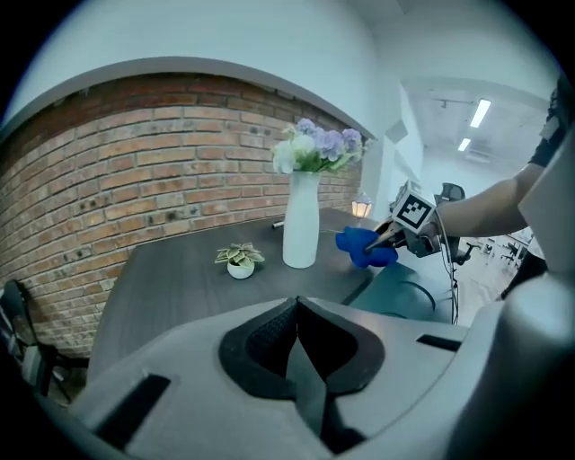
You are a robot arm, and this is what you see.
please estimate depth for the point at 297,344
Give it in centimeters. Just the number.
17
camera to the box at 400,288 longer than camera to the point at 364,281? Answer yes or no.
no
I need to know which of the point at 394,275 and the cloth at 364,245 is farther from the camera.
cloth at 364,245
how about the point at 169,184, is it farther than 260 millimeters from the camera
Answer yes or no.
yes
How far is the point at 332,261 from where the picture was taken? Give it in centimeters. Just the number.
38
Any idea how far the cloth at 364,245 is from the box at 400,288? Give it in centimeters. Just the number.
15
